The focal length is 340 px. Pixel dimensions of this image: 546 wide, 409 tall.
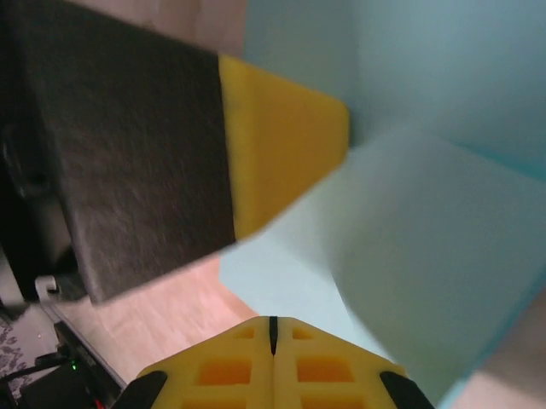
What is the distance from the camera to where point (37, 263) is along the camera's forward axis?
0.248 feet

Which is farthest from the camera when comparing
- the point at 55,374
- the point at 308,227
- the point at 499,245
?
the point at 55,374

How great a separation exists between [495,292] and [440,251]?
0.014 meters

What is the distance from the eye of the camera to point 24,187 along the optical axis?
0.064 meters

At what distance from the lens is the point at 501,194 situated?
7.0 cm

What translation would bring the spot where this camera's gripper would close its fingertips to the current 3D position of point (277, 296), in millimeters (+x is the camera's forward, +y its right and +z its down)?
(36, 1, -2)

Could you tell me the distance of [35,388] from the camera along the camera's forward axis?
13.83 inches

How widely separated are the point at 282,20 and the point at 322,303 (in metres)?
0.089

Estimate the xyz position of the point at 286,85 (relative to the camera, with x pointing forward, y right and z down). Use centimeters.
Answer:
(6.3, 0.2, -2.3)

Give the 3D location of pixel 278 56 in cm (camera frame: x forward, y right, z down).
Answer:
(9.7, 0.2, -4.4)

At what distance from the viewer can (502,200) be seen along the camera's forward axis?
2.76 inches

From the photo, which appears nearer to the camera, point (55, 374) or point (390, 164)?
point (390, 164)

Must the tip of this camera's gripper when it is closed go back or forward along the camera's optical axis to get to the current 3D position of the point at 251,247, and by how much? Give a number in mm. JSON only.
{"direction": "forward", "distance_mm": 38}

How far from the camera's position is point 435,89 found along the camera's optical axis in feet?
0.237

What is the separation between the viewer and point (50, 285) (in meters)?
0.076

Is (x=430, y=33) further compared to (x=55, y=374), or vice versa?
(x=55, y=374)

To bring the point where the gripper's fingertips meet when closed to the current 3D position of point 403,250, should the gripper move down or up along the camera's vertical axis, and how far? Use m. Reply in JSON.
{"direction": "up", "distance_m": 0.024}

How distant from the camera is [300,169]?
73 mm

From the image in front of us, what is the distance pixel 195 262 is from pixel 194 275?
0.349 ft

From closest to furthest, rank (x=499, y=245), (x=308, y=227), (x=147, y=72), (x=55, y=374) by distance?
(x=147, y=72) → (x=499, y=245) → (x=308, y=227) → (x=55, y=374)

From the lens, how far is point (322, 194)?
0.101 metres

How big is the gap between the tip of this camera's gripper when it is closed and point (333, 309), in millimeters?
27

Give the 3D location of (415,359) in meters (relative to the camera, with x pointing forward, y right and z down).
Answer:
(0.096, 0.041, 0.044)

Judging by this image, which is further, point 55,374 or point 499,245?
point 55,374

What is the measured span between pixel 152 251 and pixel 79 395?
1.315 feet

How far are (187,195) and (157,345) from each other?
0.683 feet
